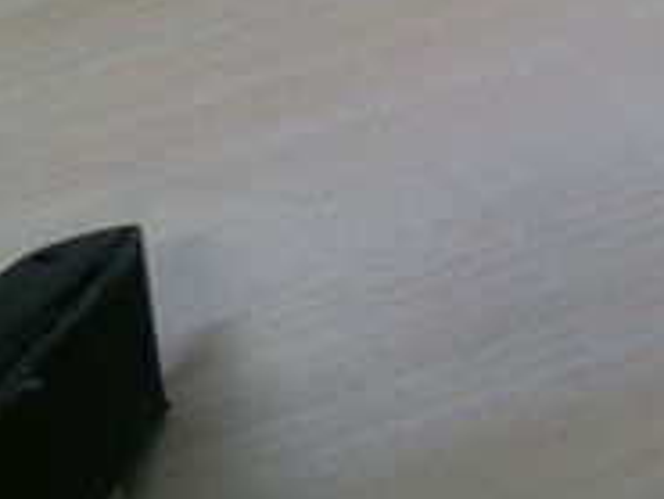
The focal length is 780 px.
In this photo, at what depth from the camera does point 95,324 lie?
0.08 meters

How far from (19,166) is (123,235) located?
0.04 m

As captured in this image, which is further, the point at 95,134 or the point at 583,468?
the point at 95,134

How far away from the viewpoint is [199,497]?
0.342 ft

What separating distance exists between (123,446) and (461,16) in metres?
0.08

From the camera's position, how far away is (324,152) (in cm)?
11.8

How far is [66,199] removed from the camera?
12.1cm

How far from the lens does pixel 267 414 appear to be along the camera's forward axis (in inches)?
4.17

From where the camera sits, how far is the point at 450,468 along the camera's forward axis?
99 millimetres

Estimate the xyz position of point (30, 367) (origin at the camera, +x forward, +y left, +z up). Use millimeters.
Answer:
(73, 26, -10)

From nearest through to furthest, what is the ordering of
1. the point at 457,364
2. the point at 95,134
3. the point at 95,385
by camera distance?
1. the point at 95,385
2. the point at 457,364
3. the point at 95,134

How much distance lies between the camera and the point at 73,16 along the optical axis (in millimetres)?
134

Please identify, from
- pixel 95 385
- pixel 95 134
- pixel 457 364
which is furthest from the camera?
pixel 95 134

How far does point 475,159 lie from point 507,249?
0.01m

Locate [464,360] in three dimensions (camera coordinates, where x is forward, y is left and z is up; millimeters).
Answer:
(103, -18, -15)

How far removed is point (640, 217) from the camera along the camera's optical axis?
0.340 ft

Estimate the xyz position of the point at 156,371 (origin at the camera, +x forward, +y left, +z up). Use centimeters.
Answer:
(10.5, 2.2, -1.5)

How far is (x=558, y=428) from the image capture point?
0.10 metres

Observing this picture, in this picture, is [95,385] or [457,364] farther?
[457,364]

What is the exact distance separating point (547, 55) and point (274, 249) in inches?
2.01

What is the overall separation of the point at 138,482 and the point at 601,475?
0.06m

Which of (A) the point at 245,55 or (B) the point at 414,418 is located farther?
(A) the point at 245,55
